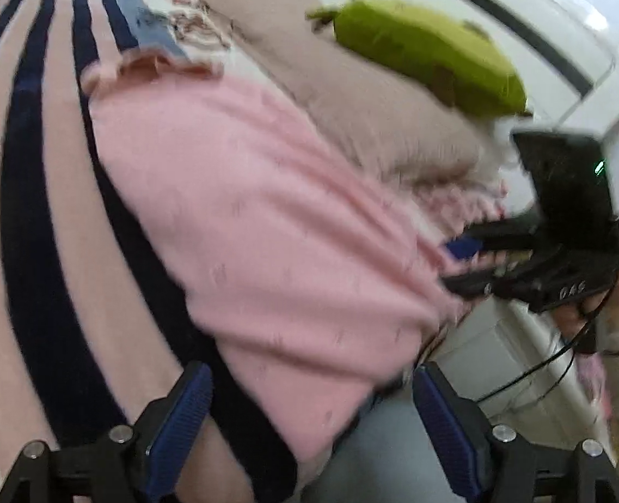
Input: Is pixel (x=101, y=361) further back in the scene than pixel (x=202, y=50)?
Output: No.
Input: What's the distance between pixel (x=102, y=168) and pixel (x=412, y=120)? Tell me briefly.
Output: approx 0.346 m
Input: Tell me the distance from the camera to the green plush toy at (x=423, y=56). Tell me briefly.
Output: Somewhere near 0.431 m.
